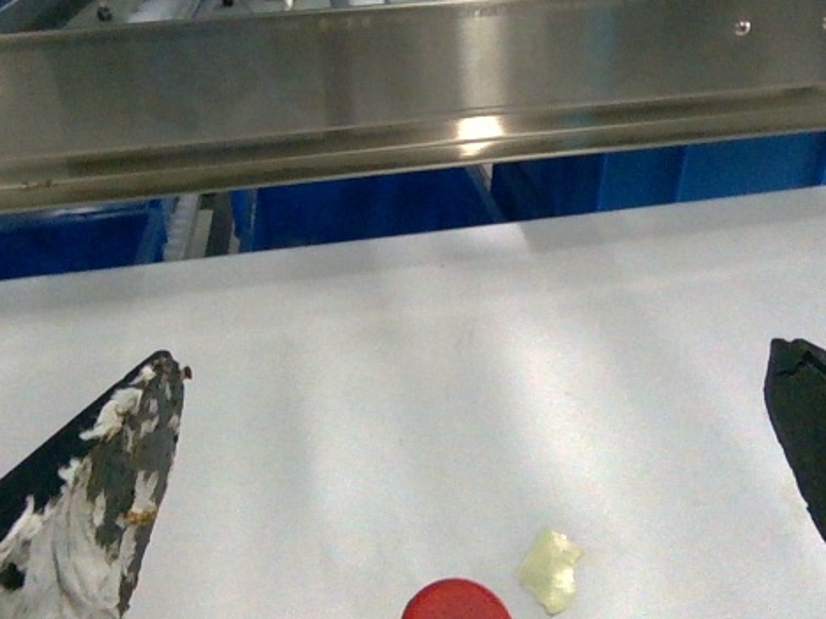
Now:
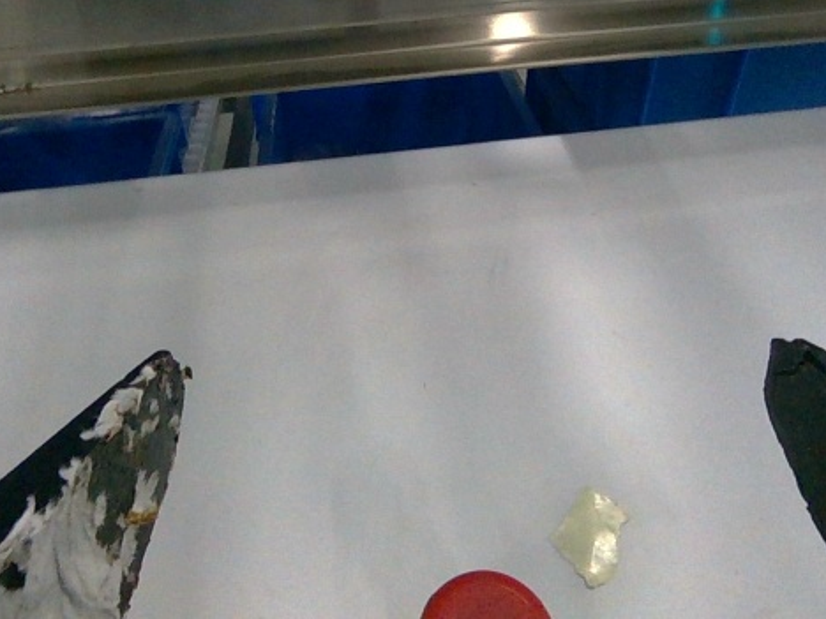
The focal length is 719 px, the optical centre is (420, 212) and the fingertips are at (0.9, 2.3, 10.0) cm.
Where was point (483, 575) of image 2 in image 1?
[451, 583]
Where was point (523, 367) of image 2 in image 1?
[487, 424]
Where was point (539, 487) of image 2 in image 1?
[502, 529]
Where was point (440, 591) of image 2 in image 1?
[414, 599]
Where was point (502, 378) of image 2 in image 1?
[468, 434]
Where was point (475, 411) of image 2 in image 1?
[445, 463]
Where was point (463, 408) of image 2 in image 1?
[434, 461]
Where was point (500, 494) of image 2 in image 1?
[468, 535]
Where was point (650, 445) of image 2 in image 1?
[602, 490]
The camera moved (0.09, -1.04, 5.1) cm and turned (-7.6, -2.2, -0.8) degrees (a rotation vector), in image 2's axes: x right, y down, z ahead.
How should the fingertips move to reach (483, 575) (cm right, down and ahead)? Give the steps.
In image 1: (451, 583)
Lens distortion: small
Corrected for the turn = (451, 583) rotated by (7.6, 2.2, 0.8) degrees = (472, 471)
Shift in y = 471 - 575 = -104 px
Pixels from centre = 471 - 212 = 259 px
Depth = (focal length * move down - pixels from centre * move ahead) / shift = (719 * (-1.04) - 259 * 5.1) / (-104) = (-747.76 - 1320.9) / (-104) = -2068.66 / (-104) = 19.9 cm
Right of the camera ≈ 1.7 cm
Down from the camera ≈ 10.2 cm
From the fingertips = (right, down, depth) - fingertips = (1.7, 10.2, 19.9) - (0.9, 2.3, 10.0) = (0.8, 7.9, 9.9) cm
Is that point where the fingertips would close? no
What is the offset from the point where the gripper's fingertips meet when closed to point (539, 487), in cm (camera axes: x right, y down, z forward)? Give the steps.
In image 1: (502, 529)
Lens distortion: small
Corrected for the turn = (502, 529) rotated by (7.6, 2.2, 0.8) degrees = (522, 423)
Shift in y = 423 - 487 = -64 px
Pixels from centre = 423 - 212 = 211 px
Depth = (focal length * move down - pixels from centre * move ahead) / shift = (719 * (-1.04) - 211 * 5.1) / (-64) = (-747.76 - 1076.1) / (-64) = -1823.86 / (-64) = 28.5 cm
Right of the camera = (x - centre x) * depth / focal length = (539 - 420) * 28.5 / 719 = 4.7 cm
Down from the camera = (y - centre y) * depth / focal length = (487 - 212) * 28.5 / 719 = 10.9 cm
From the fingertips = (right, down, depth) - fingertips = (4.7, 10.9, 28.5) - (0.9, 2.3, 10.0) = (3.8, 8.6, 18.5) cm
Is that point where the fingertips would close? no
